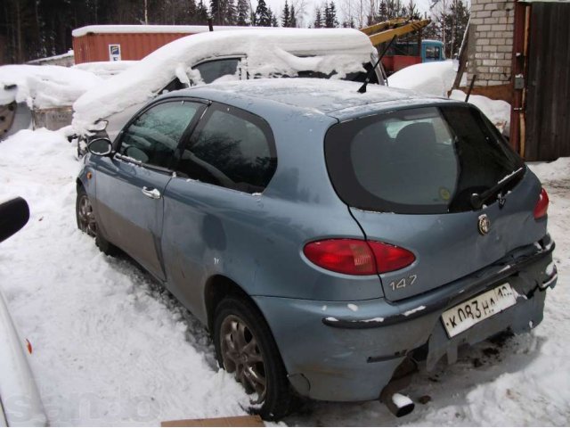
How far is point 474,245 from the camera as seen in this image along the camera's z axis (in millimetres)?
2400

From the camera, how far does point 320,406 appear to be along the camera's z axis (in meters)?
2.73

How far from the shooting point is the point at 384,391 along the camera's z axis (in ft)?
7.45

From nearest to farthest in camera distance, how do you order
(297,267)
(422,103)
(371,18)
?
(297,267), (422,103), (371,18)

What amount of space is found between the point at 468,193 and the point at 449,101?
64 centimetres

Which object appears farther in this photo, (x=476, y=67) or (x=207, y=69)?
(x=476, y=67)

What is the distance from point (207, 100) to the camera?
318cm

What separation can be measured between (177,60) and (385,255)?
210 inches

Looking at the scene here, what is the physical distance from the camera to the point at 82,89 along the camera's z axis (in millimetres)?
10469

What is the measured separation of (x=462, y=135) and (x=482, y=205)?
445 millimetres

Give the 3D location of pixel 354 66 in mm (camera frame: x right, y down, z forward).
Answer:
(971, -2074, 7371)

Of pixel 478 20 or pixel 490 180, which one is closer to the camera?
pixel 490 180

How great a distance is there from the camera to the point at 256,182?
8.39 feet

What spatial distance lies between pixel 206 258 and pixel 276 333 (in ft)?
2.11

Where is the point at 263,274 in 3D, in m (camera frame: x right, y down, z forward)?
(-0.10, 0.27, 2.37)

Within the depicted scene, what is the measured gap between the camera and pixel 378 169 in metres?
2.34

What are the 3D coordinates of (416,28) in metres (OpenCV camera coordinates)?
(4.83, -6.80, 19.27)

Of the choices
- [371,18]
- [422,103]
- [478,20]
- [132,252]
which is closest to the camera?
[422,103]

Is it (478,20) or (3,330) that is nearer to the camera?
(3,330)

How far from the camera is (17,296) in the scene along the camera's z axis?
4.02m

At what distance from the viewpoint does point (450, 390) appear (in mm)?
2734

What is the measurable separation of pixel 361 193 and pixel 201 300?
47.1 inches

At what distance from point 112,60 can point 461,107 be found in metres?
19.8
